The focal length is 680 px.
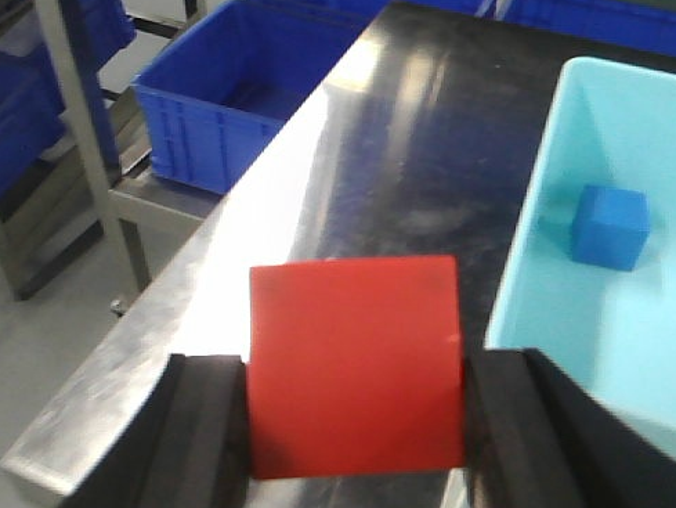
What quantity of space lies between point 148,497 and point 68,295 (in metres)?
1.386

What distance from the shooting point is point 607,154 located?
421mm

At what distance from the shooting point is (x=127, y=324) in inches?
14.90

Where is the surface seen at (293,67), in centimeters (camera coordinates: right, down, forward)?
(-7.9, -33.1, 119.4)

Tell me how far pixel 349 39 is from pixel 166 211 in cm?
41.7

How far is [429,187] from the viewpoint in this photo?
1.514 feet

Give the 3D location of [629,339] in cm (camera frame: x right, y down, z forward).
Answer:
(15.9, 4.6, 37.5)

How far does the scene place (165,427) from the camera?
3.80 inches

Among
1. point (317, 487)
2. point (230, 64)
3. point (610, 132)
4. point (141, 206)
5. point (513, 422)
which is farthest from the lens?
point (230, 64)

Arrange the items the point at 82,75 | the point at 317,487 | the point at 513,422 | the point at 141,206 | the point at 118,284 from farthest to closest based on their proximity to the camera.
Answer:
the point at 118,284, the point at 141,206, the point at 82,75, the point at 317,487, the point at 513,422

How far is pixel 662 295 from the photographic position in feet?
1.300

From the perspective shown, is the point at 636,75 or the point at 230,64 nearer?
the point at 636,75

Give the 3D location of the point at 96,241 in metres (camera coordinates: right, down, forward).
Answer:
(-0.517, -0.028, 1.477)

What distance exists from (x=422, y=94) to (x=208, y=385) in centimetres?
46.8

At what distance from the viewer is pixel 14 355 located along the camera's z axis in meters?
1.271

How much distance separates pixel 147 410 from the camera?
101 millimetres

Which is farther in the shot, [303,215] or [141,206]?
[141,206]

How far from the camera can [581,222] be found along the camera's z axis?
0.402 meters

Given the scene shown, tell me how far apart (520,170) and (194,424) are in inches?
16.31

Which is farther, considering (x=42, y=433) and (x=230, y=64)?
(x=230, y=64)

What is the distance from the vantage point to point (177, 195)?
3.372 ft

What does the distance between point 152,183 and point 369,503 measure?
0.826 meters

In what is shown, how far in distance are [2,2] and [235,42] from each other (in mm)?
364
